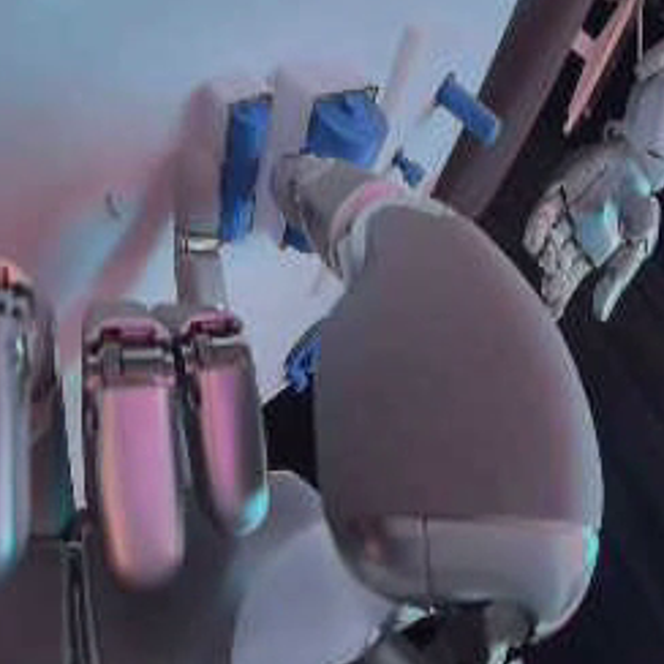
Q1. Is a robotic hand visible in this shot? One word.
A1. Yes

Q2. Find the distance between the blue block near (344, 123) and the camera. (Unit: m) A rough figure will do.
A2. 0.13

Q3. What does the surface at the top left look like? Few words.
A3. Pale, smooth, bluish-white surface

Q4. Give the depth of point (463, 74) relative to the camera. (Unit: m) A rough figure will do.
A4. 0.24

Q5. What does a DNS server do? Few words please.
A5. Translates domain names to IP addresses

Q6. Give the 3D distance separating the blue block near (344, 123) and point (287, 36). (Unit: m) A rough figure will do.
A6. 0.03

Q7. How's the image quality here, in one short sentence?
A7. The image is soft and a bit blurry, with a pink and teal tint.

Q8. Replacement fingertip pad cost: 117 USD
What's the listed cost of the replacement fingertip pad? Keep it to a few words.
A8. 117 USD

